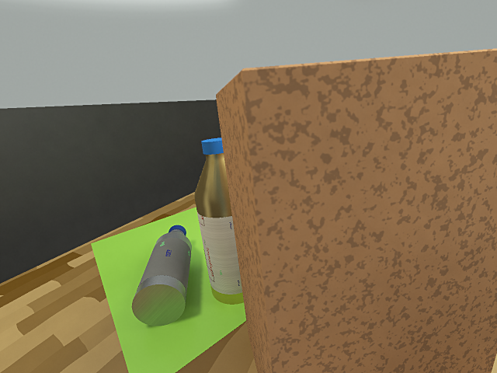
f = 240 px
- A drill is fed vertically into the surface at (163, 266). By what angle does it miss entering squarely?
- 10°
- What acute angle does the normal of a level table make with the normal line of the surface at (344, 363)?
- 90°
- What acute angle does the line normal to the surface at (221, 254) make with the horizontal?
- 0°
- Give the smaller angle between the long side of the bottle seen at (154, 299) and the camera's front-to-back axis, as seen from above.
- 7°
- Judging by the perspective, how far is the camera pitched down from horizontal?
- 18°
